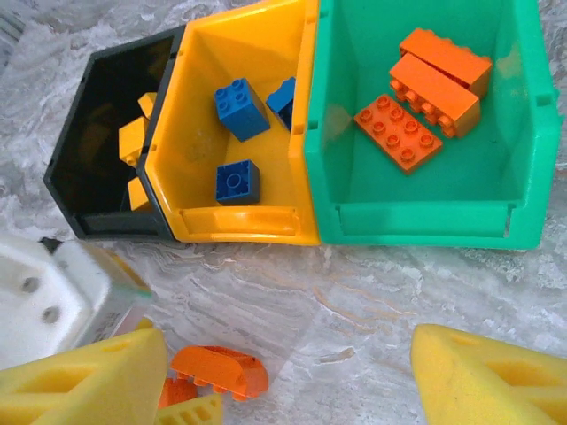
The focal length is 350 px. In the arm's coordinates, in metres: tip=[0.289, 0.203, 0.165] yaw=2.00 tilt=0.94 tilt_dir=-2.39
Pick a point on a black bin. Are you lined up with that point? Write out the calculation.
Black bin: pixel (89, 217)
Going straight down, the gripper lands at: (385, 358)
Gap right in the image ≈ -0.236 m
Gap up in the image ≈ 0.123 m
Image right, in the arm's axes = (cos(yaw), sin(yaw)) = (cos(2.00), sin(2.00)) = (-0.416, 0.909)
Image up, in the arm's axes = (-sin(yaw), cos(yaw)) = (-0.909, -0.416)
Move = gap right · image right + gap up · image up = -0.236 · (-0.416, 0.909) + 0.123 · (-0.909, -0.416) = (-0.014, -0.266) m
New position = tip + move = (0.289, 0.203) + (-0.014, -0.266) = (0.275, -0.063) m
Length of the move = √((-0.014)² + (-0.266)²) = 0.266 m
Lined up (within 0.02 m)? 0.266 ≥ 0.02, so no
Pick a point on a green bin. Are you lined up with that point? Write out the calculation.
Green bin: pixel (425, 221)
Going straight down, the gripper lands at: (385, 358)
Gap right in the image ≈ 0.040 m
Gap up in the image ≈ 0.070 m
Image right, in the arm's axes = (cos(yaw), sin(yaw)) = (cos(2.00), sin(2.00)) = (-0.416, 0.909)
Image up, in the arm's axes = (-sin(yaw), cos(yaw)) = (-0.909, -0.416)
Move = gap right · image right + gap up · image up = 0.040 · (-0.416, 0.909) + 0.070 · (-0.909, -0.416) = (-0.080, 0.007) m
New position = tip + move = (0.289, 0.203) + (-0.080, 0.007) = (0.209, 0.210) m
Length of the move = √((-0.080)² + 0.007²) = 0.080 m
Lined up (within 0.02 m)? 0.080 ≥ 0.02, so no
